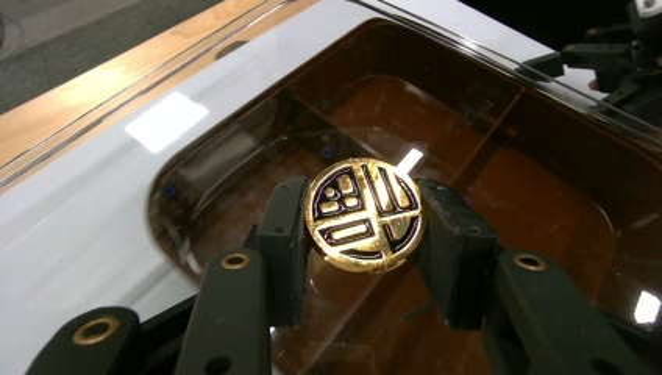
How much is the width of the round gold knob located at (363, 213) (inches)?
1.2 inches.
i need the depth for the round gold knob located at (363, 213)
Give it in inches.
3.4 inches.
